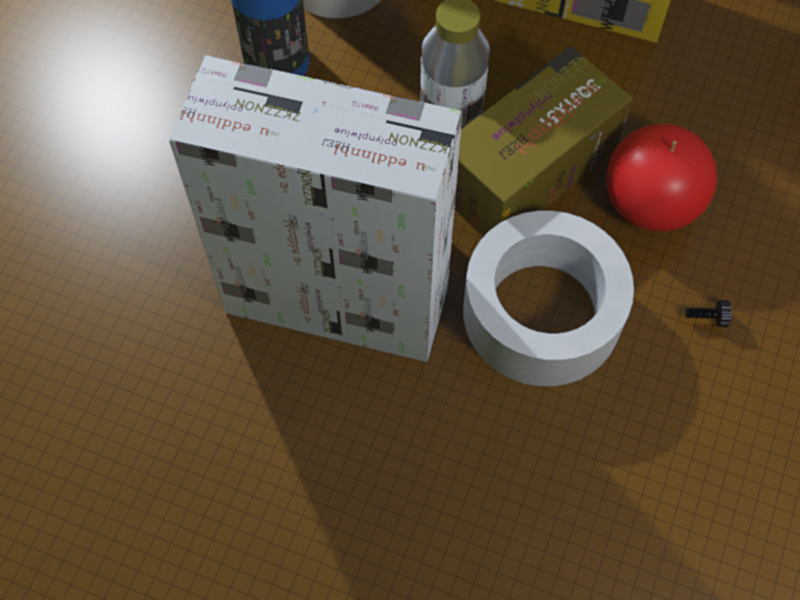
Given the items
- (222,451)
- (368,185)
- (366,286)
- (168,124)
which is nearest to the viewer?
(368,185)

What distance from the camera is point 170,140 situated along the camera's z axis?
0.609m

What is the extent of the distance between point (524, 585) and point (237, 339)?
10.27 inches

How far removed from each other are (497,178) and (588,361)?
0.140 meters

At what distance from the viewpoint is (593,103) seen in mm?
806

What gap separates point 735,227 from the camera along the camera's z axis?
839 mm

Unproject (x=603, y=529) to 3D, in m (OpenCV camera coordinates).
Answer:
(0.134, 0.151, 0.740)

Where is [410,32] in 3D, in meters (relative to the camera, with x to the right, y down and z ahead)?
(0.009, -0.218, 0.918)

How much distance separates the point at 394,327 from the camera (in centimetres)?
75.2

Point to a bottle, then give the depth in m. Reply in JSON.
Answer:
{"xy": [455, 60], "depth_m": 0.785}

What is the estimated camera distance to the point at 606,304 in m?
0.758

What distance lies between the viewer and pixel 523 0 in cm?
91.9

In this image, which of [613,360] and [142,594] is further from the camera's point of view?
[613,360]

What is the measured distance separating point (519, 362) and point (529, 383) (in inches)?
1.27

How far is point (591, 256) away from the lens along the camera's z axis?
0.778 m

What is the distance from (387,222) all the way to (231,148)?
94mm

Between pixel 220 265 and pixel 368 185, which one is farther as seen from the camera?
pixel 220 265

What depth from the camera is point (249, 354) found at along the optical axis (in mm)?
794
